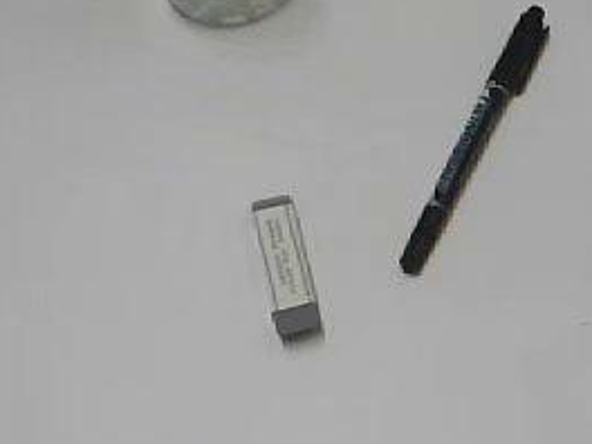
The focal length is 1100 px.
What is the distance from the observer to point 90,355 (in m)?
0.383

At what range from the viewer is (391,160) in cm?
41.7

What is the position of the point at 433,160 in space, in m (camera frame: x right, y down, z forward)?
(0.052, -0.023, 0.414)

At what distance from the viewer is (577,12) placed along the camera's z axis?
0.452 m

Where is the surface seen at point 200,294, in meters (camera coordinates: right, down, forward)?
(-0.033, 0.026, 0.392)

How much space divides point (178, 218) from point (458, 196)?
0.338 ft

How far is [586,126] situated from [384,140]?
7.8cm

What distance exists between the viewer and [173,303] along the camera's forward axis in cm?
39.1

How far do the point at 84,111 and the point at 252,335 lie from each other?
128mm

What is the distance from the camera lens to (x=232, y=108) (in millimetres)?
443

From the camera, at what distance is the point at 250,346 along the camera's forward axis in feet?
1.235

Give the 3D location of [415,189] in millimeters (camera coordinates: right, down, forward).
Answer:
(44, -12, 407)

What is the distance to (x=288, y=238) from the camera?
391mm

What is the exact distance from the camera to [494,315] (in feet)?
1.213

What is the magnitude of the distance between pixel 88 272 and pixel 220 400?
0.073 m

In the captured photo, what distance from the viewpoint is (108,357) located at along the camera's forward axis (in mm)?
382

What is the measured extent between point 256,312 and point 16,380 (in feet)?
0.264

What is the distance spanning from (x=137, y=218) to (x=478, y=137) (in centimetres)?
12.9

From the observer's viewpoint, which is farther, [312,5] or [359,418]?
[312,5]
